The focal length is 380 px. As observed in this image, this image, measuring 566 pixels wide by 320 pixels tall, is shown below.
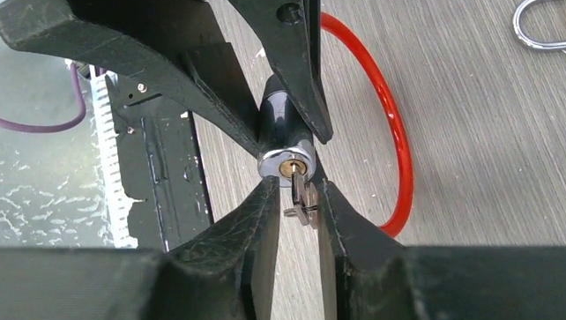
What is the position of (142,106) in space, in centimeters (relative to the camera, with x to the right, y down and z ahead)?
(-16.8, -6.5, 46.4)

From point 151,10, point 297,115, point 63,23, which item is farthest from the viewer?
point 297,115

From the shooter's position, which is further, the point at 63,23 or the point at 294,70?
the point at 294,70

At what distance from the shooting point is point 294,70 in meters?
0.137

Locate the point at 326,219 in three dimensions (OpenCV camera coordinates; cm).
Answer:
(1.2, 1.6, 10.3)

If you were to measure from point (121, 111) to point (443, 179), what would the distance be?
37.5 cm

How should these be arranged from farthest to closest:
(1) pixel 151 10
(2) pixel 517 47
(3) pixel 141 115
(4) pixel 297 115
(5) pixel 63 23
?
(3) pixel 141 115
(2) pixel 517 47
(4) pixel 297 115
(1) pixel 151 10
(5) pixel 63 23

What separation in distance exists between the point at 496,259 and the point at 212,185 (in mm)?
405

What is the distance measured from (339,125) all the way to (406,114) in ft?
0.219

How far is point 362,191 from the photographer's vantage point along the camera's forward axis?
37.0 cm

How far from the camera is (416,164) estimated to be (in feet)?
1.164

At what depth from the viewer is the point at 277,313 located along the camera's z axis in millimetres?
387

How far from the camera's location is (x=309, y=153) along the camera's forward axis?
159 mm

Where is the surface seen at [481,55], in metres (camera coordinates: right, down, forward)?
(0.188, -0.099, 0.343)

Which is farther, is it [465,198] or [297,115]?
[465,198]

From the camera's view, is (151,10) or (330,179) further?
(330,179)

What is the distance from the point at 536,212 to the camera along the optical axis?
0.317m

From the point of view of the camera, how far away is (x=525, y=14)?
333mm

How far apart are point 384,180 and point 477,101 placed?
0.113 metres

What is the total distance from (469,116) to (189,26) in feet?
0.940

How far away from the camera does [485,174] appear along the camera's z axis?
334mm

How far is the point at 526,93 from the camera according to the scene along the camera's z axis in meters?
0.328

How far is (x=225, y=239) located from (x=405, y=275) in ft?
0.189
